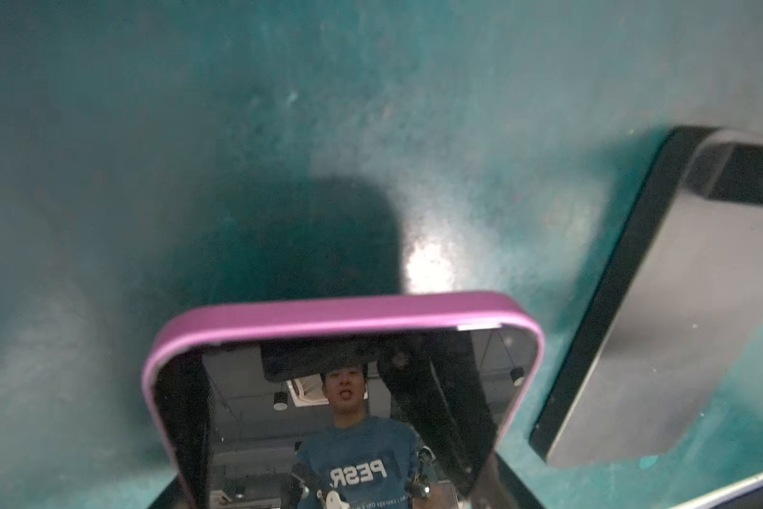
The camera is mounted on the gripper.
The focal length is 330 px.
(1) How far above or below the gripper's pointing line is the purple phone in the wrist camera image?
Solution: 3.4cm up
